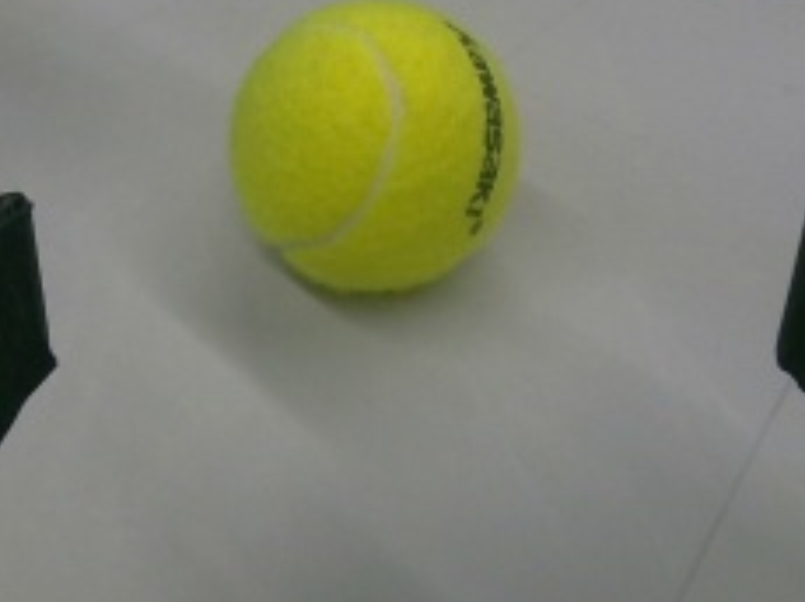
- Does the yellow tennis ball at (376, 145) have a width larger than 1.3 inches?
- yes
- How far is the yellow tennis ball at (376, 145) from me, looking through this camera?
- 145 millimetres
